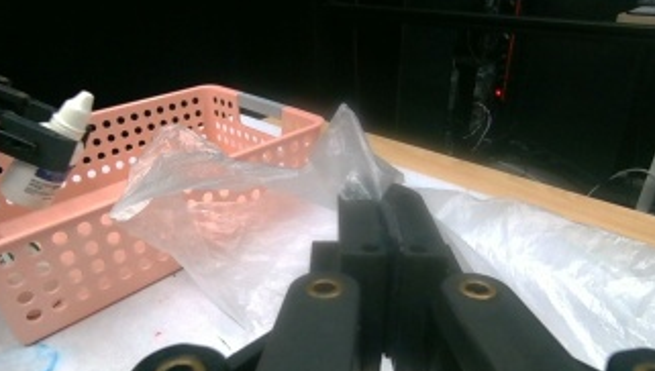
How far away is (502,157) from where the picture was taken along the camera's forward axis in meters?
1.94

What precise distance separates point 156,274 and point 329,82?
1.34 meters

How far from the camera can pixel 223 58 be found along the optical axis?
1261 millimetres

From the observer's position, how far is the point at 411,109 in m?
1.71

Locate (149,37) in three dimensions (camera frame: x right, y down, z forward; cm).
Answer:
(-41.3, -34.4, 105.8)

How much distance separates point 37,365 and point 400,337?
11.37 inches

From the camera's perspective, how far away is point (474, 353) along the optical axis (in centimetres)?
5.9

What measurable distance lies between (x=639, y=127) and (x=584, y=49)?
0.35m

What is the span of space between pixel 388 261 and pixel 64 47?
40.16 inches

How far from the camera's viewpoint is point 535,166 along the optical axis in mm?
1857

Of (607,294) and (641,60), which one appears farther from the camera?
(641,60)

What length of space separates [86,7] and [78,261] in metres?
0.82

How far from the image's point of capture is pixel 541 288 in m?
0.29

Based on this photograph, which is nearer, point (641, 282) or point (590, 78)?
point (641, 282)

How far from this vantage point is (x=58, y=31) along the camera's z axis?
888 millimetres

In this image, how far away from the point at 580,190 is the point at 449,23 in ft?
3.13

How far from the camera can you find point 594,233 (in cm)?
36.8

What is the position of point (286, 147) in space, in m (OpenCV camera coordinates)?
(-0.035, -0.033, 0.393)

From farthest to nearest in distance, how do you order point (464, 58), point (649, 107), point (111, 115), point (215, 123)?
point (464, 58)
point (649, 107)
point (215, 123)
point (111, 115)

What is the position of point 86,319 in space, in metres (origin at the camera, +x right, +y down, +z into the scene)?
(-0.170, 0.094, 0.312)

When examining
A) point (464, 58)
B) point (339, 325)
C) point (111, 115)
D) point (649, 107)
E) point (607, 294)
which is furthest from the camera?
point (464, 58)

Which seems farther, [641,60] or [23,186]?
[641,60]

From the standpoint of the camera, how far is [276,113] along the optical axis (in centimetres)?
45.6
